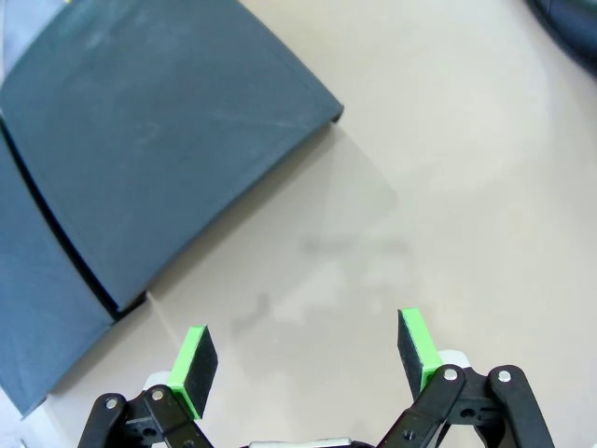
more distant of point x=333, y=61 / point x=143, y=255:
Point x=333, y=61
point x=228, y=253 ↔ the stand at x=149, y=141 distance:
111 mm
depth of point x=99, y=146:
212 mm
